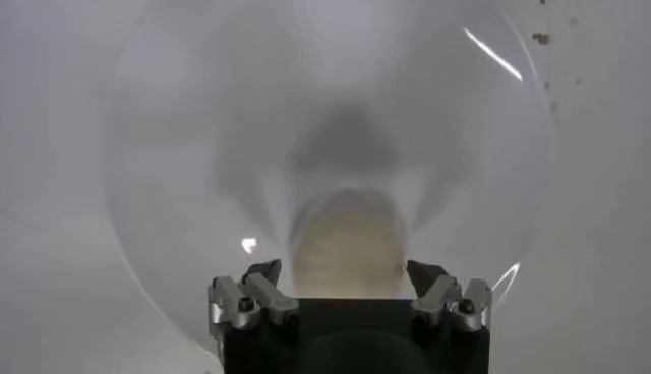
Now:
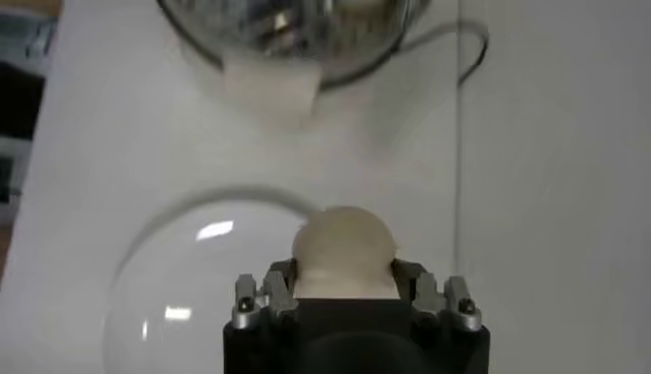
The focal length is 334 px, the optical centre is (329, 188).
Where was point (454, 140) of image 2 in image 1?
out of view
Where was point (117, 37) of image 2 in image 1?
out of view
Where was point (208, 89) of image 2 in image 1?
out of view
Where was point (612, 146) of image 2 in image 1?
out of view
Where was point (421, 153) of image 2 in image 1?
out of view
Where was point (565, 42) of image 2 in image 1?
out of view
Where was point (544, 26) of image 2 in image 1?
out of view
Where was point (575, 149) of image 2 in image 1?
out of view
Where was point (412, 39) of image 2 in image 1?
out of view
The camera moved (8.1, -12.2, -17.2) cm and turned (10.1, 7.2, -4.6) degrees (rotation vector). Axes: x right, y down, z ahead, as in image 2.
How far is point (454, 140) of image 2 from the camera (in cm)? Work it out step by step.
Same point in image 1: out of view, so can't triangulate
Depth by eye ≈ 51.6 cm
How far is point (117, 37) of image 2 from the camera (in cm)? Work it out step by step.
Same point in image 1: out of view, so can't triangulate
Depth by eye ≈ 42.4 cm
